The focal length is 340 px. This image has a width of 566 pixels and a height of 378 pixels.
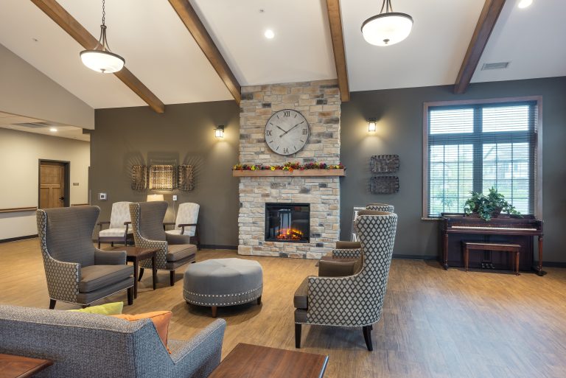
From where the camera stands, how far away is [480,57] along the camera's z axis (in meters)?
4.99

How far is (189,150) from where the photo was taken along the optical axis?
684 centimetres

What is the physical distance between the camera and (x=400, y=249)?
584 cm

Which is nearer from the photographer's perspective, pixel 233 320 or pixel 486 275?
pixel 233 320

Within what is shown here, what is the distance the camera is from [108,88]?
21.7ft

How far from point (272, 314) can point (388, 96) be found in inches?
169

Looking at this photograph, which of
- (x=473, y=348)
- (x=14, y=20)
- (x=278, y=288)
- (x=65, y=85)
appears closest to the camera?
(x=473, y=348)

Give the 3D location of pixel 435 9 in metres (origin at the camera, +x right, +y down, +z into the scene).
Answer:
(1.98, -2.32, 4.35)

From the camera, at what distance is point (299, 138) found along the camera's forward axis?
5969 millimetres

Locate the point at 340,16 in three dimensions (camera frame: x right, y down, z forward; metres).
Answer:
(0.75, -2.22, 4.32)

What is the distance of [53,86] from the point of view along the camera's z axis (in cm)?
649

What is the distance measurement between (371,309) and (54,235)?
2999 mm

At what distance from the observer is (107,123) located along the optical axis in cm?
731

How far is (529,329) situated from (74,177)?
1012cm

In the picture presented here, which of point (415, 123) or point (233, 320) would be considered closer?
point (233, 320)

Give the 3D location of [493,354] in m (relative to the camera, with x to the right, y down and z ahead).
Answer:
(1.62, 1.27, 2.59)

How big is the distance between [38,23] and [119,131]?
249 centimetres

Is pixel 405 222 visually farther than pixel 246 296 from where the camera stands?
Yes

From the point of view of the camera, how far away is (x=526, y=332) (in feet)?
9.68

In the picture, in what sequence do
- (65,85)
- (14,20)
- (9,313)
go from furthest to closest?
(65,85), (14,20), (9,313)

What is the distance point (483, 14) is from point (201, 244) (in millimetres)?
5869

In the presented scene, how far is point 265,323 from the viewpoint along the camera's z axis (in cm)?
315

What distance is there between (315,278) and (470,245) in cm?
350
